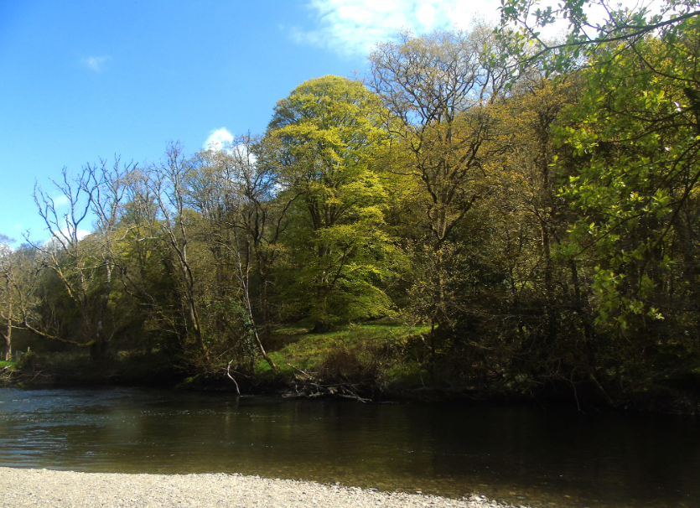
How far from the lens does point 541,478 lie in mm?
9742

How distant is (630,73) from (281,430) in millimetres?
12700

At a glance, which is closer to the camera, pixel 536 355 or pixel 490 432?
pixel 490 432

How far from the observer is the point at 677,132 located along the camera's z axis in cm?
827

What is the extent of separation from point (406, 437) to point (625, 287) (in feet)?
25.2

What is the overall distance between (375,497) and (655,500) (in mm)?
4907

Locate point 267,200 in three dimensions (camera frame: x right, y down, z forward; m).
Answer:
(-5.67, -3.63, 32.91)

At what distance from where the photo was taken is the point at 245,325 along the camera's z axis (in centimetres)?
2495

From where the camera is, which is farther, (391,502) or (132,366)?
(132,366)

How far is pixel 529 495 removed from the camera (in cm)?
873

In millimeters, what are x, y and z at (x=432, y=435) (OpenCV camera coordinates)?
(2373, 5189, 13781)

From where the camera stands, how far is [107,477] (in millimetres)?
9516

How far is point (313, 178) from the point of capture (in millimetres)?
28750

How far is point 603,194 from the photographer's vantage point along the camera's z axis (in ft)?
24.3

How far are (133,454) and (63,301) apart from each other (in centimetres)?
3374

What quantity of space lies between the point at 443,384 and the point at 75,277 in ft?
93.4

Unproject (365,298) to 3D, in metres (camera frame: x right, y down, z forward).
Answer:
(0.86, 2.39, 26.16)

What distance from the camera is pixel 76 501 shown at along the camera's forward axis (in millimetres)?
7750

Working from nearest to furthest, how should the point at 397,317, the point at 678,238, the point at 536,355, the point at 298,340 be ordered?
the point at 678,238
the point at 536,355
the point at 397,317
the point at 298,340

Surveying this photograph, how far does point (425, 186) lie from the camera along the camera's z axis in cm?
2397

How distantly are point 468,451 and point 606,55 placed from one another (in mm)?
9217

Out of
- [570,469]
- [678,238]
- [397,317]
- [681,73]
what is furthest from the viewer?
[397,317]

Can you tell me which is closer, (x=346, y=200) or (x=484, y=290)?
(x=484, y=290)
